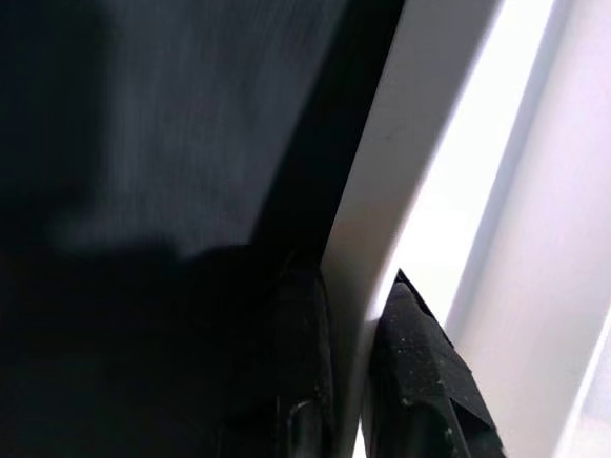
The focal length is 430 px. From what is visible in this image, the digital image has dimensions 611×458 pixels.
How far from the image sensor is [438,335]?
71mm

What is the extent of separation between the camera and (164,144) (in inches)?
3.31

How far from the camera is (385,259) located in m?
0.070

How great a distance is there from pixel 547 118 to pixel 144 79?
0.125 meters

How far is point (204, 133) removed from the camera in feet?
0.285

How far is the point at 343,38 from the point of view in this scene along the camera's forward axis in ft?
0.308

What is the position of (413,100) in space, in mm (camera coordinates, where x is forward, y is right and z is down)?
(78, 20, -24)

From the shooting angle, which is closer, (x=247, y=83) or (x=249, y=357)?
(x=249, y=357)

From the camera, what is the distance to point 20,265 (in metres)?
0.079

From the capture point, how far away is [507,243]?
14.4 centimetres

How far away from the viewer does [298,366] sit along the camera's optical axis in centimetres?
6.1

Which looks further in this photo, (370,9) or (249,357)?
(370,9)

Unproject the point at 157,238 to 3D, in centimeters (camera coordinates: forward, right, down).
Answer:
(8.7, -3.1, 0.2)

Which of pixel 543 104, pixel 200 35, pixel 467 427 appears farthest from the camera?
pixel 543 104

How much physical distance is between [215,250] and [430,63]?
0.186 feet

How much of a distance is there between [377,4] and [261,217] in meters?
0.054

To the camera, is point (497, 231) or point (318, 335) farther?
point (497, 231)

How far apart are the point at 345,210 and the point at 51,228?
0.186ft

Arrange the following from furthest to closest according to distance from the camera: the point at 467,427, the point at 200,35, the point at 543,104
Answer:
the point at 543,104
the point at 200,35
the point at 467,427

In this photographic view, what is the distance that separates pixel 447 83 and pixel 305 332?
4.7cm

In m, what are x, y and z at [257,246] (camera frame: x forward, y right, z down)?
(0.096, -0.011, 0.004)

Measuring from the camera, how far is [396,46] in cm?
8.8

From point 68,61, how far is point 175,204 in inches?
1.25
